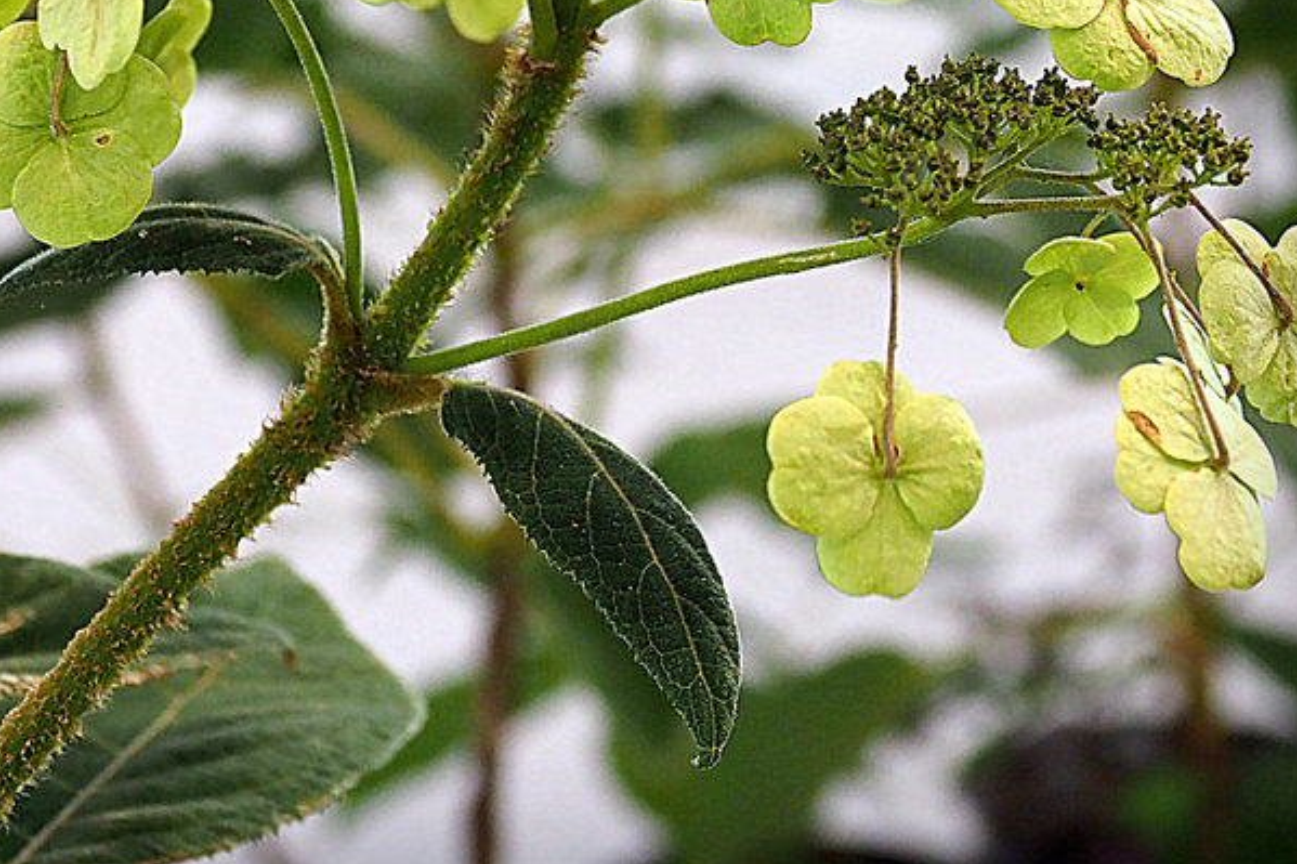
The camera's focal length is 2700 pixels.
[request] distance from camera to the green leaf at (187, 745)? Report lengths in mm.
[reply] The range from the camera to the green leaf at (187, 745) is 383 mm.
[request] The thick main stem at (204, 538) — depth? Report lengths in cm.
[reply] In this image, the depth of the thick main stem at (204, 538) is roughly 31.0 cm.
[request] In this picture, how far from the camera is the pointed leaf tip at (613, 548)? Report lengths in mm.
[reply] From the lens, the pointed leaf tip at (613, 548) is about 308 mm away.
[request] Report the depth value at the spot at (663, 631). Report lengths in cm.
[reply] Along the camera's viewing axis, the spot at (663, 631) is 30.7 cm out.
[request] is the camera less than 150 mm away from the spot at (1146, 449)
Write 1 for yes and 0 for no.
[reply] 0
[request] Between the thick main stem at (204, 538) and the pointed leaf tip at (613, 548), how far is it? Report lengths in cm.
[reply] The distance from the pointed leaf tip at (613, 548) to the thick main stem at (204, 538) is 4.7 cm.
